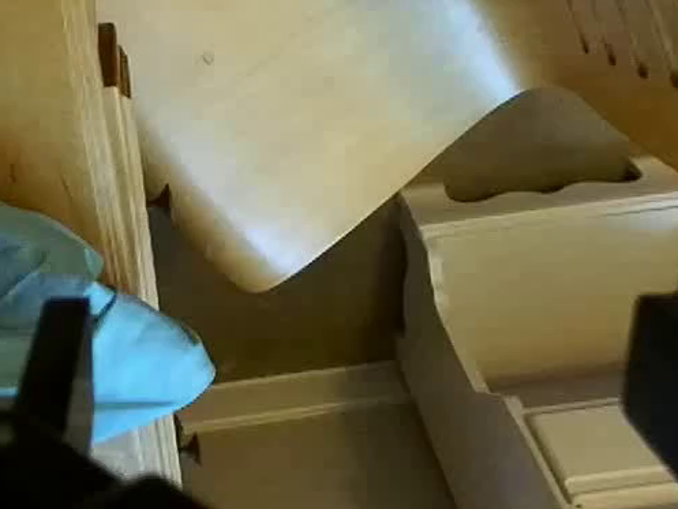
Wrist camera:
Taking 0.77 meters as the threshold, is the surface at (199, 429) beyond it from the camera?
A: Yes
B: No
A

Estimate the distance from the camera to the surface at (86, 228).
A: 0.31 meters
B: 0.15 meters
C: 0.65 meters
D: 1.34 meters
C

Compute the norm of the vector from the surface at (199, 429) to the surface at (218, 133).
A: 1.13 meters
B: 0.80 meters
B

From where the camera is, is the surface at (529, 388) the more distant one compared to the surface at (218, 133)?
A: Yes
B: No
A

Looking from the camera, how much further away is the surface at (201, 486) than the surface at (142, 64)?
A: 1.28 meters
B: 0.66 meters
B

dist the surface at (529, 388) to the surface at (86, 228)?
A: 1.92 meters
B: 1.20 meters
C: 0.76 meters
B

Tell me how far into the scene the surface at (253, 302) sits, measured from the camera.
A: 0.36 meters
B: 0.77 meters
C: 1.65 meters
C

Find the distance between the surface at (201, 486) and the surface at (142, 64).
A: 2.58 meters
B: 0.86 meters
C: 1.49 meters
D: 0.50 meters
B

